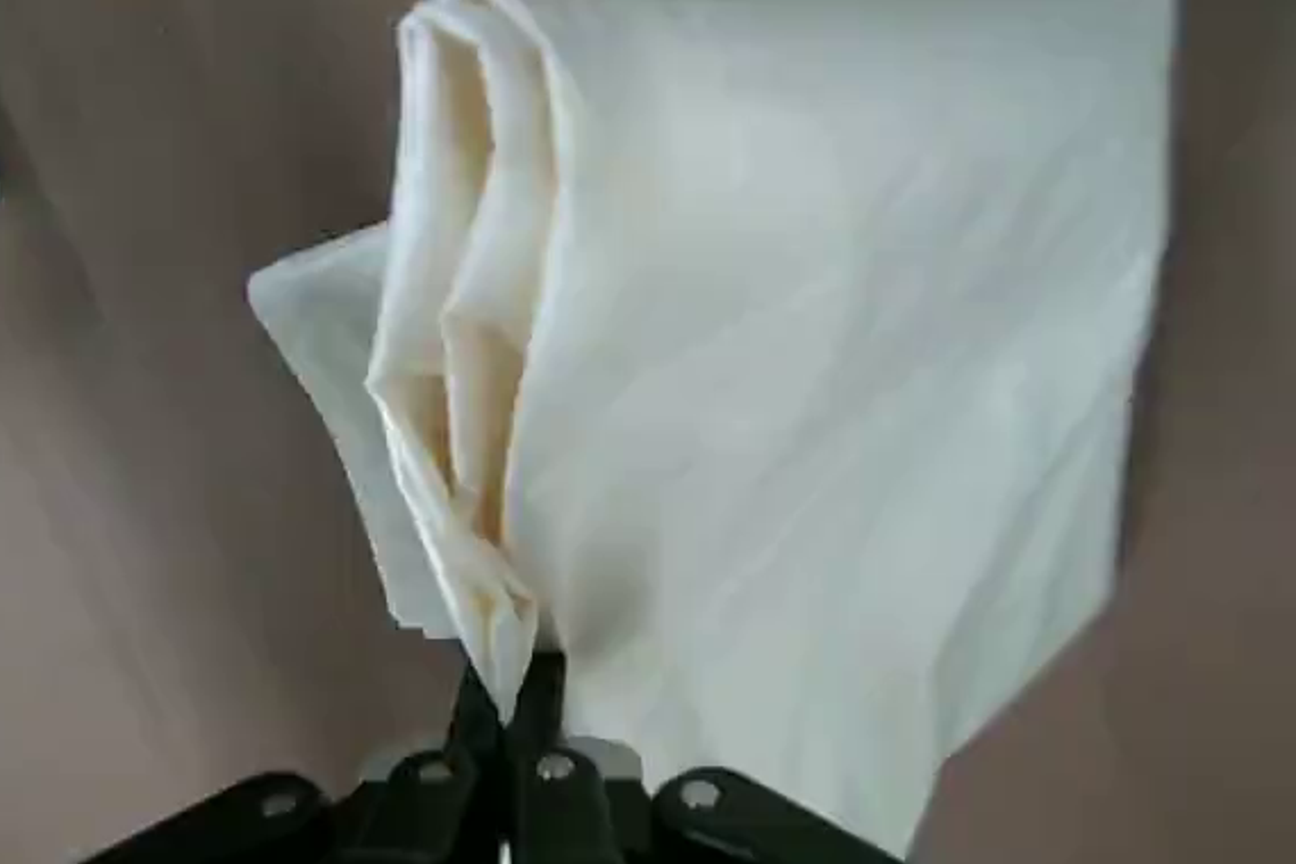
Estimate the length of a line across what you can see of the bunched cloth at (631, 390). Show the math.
Real span ≈ 40.2 cm
Endpoints: (300, 379), (1131, 409)
Span in pixels = √((1131 − 300)² + (409 − 379)²) = 832 px
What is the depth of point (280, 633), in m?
0.582
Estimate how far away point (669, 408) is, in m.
0.170
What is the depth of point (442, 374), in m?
0.151
